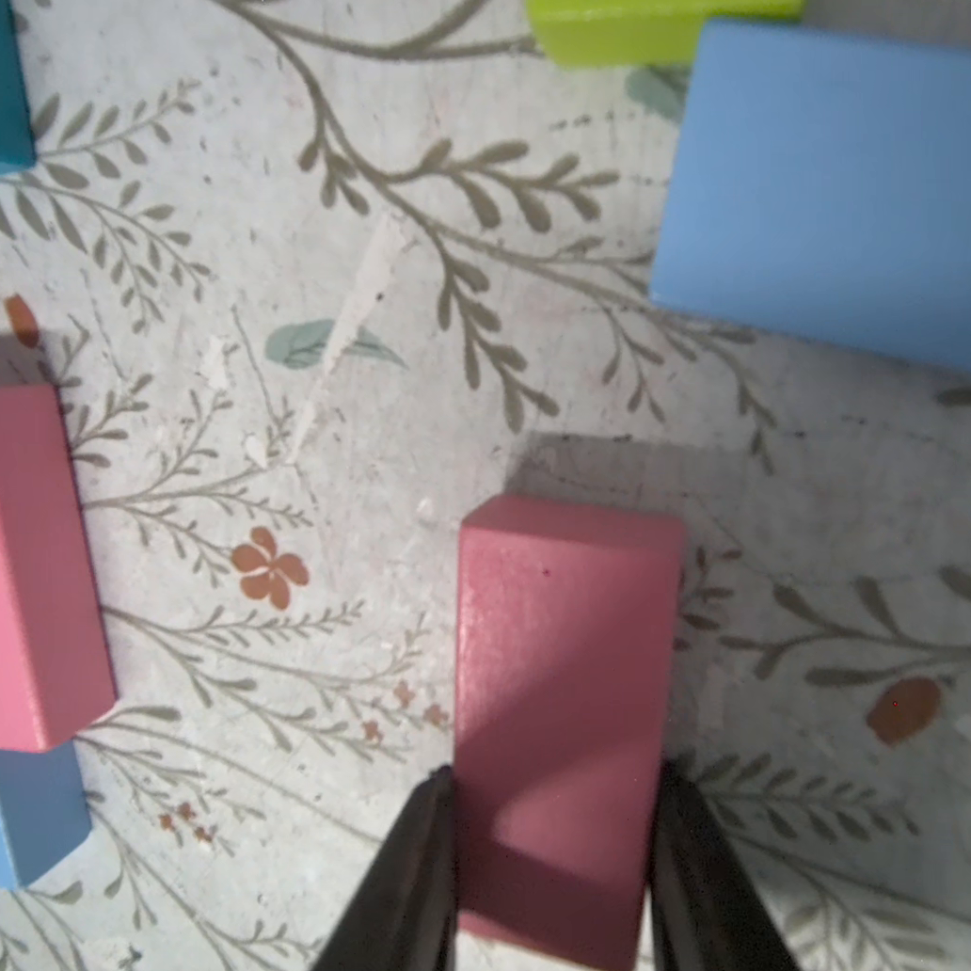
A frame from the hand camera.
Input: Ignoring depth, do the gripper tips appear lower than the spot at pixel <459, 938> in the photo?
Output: no
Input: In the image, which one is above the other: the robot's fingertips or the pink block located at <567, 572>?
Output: the pink block located at <567, 572>
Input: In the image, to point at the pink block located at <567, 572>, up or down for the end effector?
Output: up
